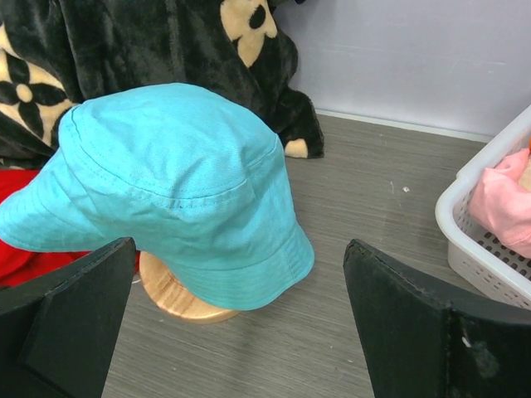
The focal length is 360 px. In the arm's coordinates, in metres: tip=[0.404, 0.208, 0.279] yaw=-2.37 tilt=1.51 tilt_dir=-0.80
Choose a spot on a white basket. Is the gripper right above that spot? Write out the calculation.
White basket: pixel (505, 275)
Spot straight below the gripper: (271, 375)
Offset right in the image ≈ 0.192 m
Offset up in the image ≈ 0.045 m
Image right, in the arm's axes = (cos(yaw), sin(yaw)) = (cos(-2.37), sin(-2.37)) = (-0.717, -0.697)
Image up, in the arm's axes = (-sin(yaw), cos(yaw)) = (0.697, -0.717)
Move = offset right * image right + offset up * image up = 0.192 * (-0.717, -0.697) + 0.045 * (0.697, -0.717) = (-0.106, -0.166) m
Target = tip + move = (0.404, 0.208) + (-0.106, -0.166) = (0.298, 0.042) m
Length of the move = sqrt((-0.106)^2 + (-0.166)^2) = 0.197 m
Lined up (within 0.02 m)? 0.197 >= 0.02, so no
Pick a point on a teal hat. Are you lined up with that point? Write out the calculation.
Teal hat: pixel (163, 174)
Spot straight below the gripper: (271, 375)
Offset right in the image ≈ -0.048 m
Offset up in the image ≈ 0.069 m
Image right, in the arm's axes = (cos(yaw), sin(yaw)) = (cos(-2.37), sin(-2.37)) = (-0.717, -0.697)
Image up, in the arm's axes = (-sin(yaw), cos(yaw)) = (0.697, -0.717)
Move = offset right * image right + offset up * image up = -0.048 * (-0.717, -0.697) + 0.069 * (0.697, -0.717) = (0.083, -0.016) m
Target = tip + move = (0.404, 0.208) + (0.083, -0.016) = (0.487, 0.192) m
Length of the move = sqrt(0.083^2 + (-0.016)^2) = 0.085 m
Lined up (within 0.02 m)? 0.085 >= 0.02, so no
